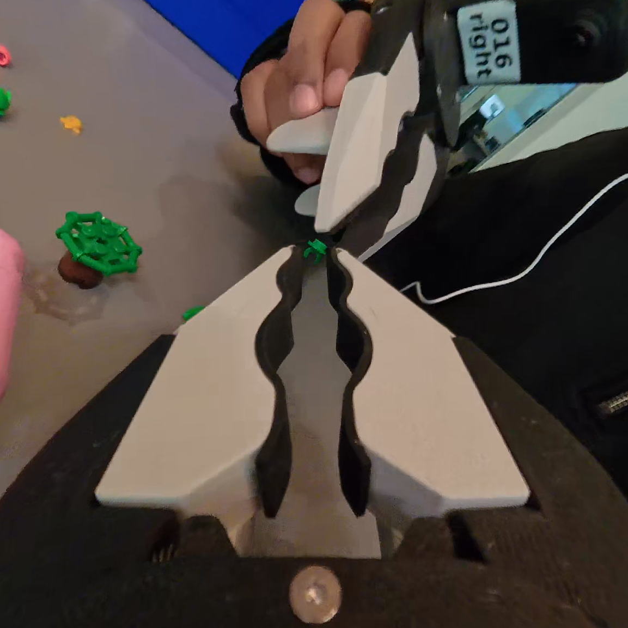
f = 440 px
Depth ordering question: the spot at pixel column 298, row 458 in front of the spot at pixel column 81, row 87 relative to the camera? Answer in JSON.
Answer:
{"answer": true}
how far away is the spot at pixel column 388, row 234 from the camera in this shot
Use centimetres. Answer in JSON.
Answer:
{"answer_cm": 16.7}
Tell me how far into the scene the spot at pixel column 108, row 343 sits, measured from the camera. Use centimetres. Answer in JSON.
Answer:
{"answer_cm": 16.3}
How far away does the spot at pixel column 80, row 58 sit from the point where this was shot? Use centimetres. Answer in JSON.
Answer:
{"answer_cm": 25.5}
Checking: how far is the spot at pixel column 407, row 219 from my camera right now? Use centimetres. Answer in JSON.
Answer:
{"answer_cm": 18.3}
